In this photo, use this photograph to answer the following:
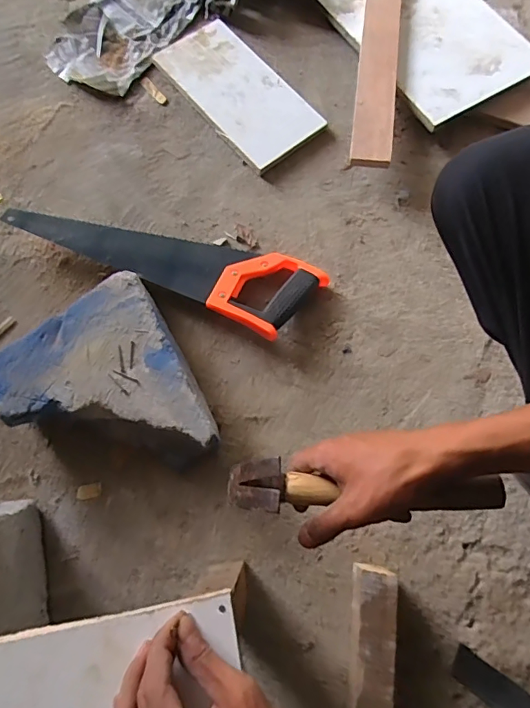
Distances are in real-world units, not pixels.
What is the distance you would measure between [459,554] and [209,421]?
0.331 m

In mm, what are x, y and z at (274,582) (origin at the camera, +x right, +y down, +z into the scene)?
(11, 259, 572)

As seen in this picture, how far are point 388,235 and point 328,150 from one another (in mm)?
167

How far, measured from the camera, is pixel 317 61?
2.419 ft

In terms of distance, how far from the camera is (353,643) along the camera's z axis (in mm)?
534

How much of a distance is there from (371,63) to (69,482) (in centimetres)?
71.2

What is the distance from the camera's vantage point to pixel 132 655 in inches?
14.05

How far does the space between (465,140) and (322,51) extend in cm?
27.5

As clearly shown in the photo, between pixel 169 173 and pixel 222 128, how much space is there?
0.348 feet

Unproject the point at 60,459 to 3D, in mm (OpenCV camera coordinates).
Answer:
(-251, 126, 603)

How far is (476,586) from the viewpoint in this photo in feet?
1.866

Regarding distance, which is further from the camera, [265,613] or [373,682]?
[265,613]

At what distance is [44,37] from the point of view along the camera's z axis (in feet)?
2.431

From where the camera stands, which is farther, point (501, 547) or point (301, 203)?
point (301, 203)

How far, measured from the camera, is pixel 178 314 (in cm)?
63.6

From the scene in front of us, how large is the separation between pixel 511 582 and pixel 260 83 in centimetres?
75.1

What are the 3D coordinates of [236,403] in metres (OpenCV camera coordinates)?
(-0.036, 0.060, 0.615)

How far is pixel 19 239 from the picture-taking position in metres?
0.661

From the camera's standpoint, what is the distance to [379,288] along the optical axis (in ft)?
2.139

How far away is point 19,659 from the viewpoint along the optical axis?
356mm

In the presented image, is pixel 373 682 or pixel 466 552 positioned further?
pixel 466 552

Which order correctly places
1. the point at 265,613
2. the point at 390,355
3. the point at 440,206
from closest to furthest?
the point at 440,206 < the point at 265,613 < the point at 390,355

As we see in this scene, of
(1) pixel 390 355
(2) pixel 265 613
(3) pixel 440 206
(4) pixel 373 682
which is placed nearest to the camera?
(3) pixel 440 206
